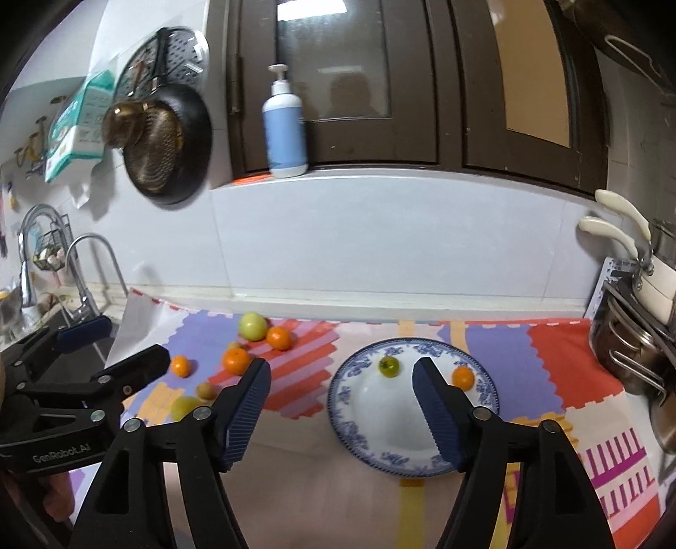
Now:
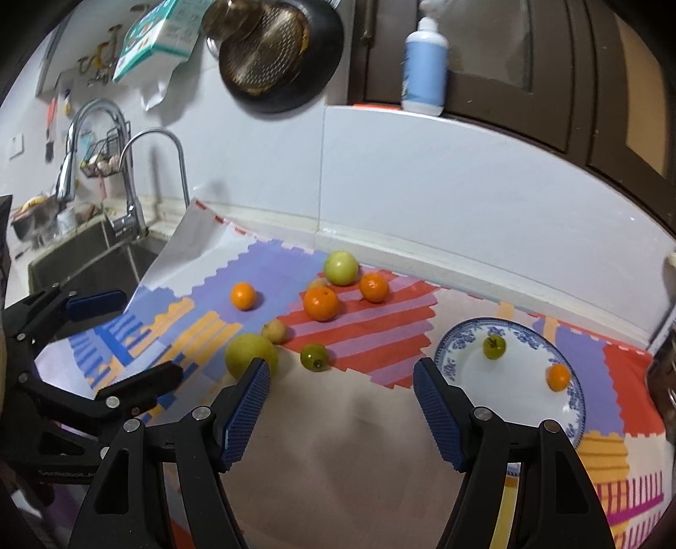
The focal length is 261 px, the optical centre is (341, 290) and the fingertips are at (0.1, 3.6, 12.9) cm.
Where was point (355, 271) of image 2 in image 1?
[264, 327]
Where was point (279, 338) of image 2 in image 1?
[207, 395]
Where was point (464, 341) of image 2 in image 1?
[359, 368]
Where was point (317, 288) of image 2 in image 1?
[231, 349]
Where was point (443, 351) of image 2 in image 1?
[337, 381]
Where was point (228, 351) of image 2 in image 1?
[174, 412]
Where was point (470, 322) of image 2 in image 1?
[365, 349]
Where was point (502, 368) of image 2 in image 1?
[400, 384]
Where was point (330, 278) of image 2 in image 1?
[245, 336]
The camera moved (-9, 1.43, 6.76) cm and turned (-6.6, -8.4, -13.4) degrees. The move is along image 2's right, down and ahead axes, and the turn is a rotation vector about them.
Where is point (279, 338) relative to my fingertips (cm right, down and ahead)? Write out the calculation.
Match in image 1: (207, 395)
Lens distortion: too large to triangulate
Depth by eye ≈ 26.5 cm
Right of the camera ≈ -6.6 cm
Down from the camera ≈ 5.1 cm
From the fingertips = (right, down, depth) - fingertips = (-6.6, 5.1, 26.5) - (0.1, 3.6, 12.9) = (-6.7, 1.5, 13.6) cm
If I closed now, would that point be between the fingertips? no
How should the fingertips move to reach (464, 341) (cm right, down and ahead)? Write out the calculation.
Match in image 1: (359, 368)
Lens distortion: too large to triangulate
Depth by eye ≈ 28.0 cm
Right of the camera ≈ 14.4 cm
Down from the camera ≈ 6.1 cm
From the fingertips = (right, down, depth) - fingertips = (14.4, 6.1, 28.0) - (0.1, 3.6, 12.9) = (14.3, 2.5, 15.1) cm
If I closed now, would that point be between the fingertips? no
